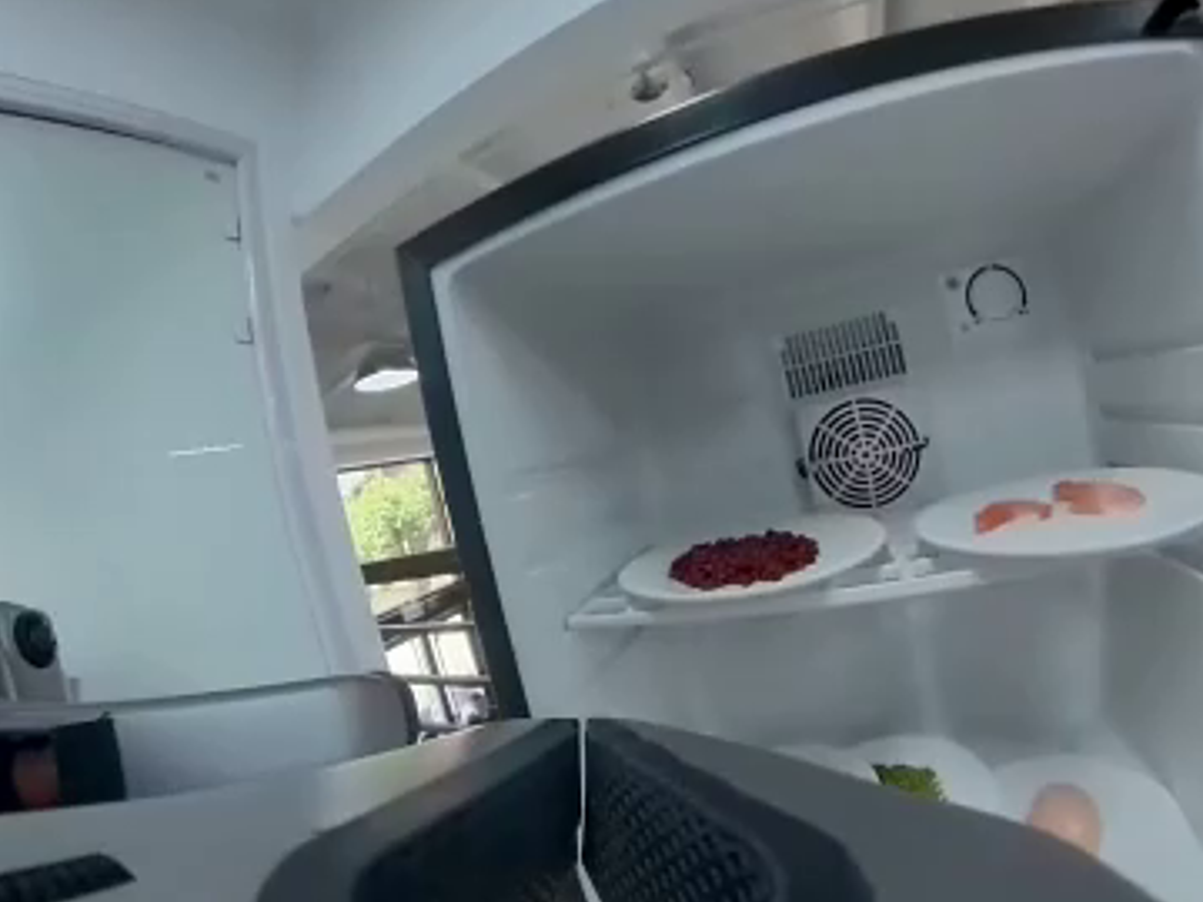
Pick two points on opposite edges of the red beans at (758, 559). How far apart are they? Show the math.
Actual size ≈ 8.2 cm
Edge pixels: (669, 572), (815, 551)
Size in pixels = √((815 - 669)² + (572 - 551)²) = 148 px
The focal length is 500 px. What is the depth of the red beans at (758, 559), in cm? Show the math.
Depth = focal length · actual size / size in pixels = 500 · 8.2 / 148 = 27.7 cm
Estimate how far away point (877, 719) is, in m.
0.357
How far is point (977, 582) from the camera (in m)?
0.184
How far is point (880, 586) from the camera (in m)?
0.206
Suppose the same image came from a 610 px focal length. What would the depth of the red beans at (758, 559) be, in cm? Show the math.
Depth = focal length · actual size / size in pixels = 610 · 8.2 / 148 = 33.8 cm
